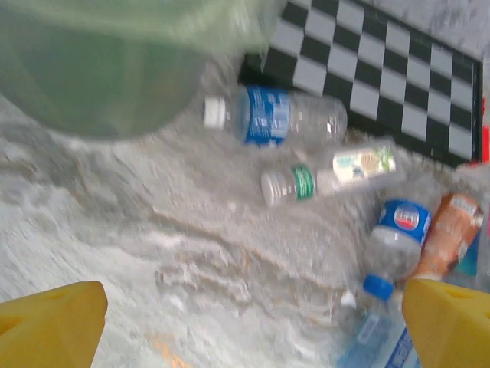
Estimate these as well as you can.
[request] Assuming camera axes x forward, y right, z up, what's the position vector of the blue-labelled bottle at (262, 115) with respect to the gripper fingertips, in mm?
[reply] (217, 13, 106)
